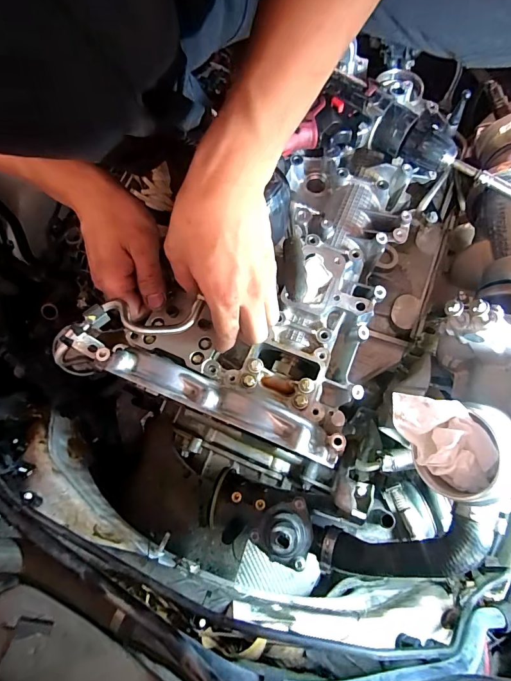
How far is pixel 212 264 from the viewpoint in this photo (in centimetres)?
25.2

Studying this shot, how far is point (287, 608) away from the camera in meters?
0.39

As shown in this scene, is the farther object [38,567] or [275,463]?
[275,463]

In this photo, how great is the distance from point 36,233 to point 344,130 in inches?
18.17

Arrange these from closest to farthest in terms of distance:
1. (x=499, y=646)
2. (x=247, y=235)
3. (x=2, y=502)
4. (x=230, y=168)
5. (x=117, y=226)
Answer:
(x=230, y=168) → (x=247, y=235) → (x=117, y=226) → (x=2, y=502) → (x=499, y=646)

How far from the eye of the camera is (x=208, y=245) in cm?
24.9

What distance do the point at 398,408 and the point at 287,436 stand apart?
3.43 inches

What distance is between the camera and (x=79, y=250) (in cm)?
47.2

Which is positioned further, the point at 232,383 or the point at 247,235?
the point at 232,383

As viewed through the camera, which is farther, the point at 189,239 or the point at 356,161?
the point at 356,161

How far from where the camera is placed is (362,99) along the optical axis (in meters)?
0.35

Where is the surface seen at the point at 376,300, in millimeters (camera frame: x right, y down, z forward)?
(115, -39, 337)

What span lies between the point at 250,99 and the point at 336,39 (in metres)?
0.06

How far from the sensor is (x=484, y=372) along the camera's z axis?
0.31m

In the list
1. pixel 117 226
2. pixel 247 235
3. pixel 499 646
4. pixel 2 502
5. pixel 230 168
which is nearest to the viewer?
pixel 230 168

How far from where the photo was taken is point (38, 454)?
1.616ft

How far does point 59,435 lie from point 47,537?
0.24 metres

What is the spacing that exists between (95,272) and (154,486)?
35.2cm

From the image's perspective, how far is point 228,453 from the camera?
518 mm

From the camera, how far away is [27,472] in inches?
18.57

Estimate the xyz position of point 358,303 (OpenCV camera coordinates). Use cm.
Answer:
(9.5, -3.4, 32.7)

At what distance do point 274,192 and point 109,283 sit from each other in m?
0.16

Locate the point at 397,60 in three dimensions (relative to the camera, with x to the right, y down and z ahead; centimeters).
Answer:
(20.5, -40.4, 50.0)
